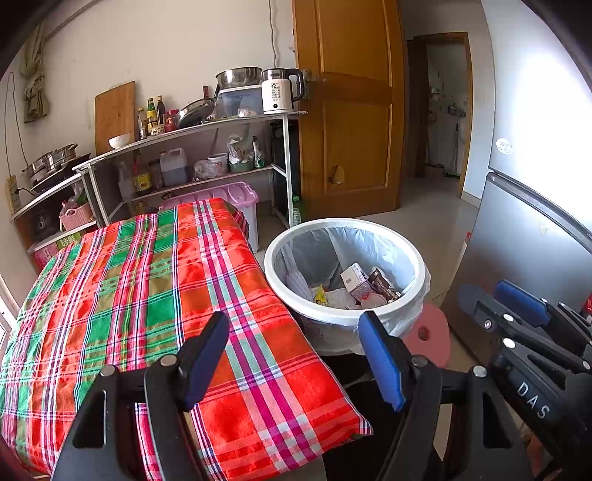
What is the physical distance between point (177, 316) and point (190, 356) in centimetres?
20.7

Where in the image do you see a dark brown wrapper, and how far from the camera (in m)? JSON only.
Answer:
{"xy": [385, 285], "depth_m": 0.344}

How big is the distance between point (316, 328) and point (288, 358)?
0.240ft

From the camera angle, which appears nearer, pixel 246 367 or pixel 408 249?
pixel 246 367

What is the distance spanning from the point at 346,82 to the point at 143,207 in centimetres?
144.7

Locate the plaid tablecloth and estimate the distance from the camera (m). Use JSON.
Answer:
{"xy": [141, 296], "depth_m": 0.278}

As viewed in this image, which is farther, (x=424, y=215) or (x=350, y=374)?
(x=424, y=215)

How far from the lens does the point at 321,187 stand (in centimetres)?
135.3

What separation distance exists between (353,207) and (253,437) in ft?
4.937

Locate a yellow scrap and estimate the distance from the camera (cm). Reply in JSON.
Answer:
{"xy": [320, 296], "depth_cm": 30.9}

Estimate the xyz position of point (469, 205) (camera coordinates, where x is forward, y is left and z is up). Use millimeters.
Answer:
(1843, -1880, 523)

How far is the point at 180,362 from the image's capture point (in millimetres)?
69

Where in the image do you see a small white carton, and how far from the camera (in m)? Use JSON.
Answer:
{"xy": [357, 283], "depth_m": 0.352}

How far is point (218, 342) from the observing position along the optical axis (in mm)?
95

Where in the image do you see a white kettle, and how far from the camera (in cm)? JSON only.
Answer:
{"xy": [278, 93], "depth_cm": 85.1}

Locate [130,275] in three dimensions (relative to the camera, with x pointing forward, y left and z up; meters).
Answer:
(0.315, 0.275, -0.036)

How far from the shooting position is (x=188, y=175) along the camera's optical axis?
1.201m

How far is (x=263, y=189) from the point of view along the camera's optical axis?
4.977ft

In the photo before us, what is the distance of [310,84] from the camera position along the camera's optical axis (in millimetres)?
980

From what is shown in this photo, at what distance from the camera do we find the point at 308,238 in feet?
1.391

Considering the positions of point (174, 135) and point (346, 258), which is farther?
point (174, 135)

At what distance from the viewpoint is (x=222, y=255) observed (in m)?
0.348
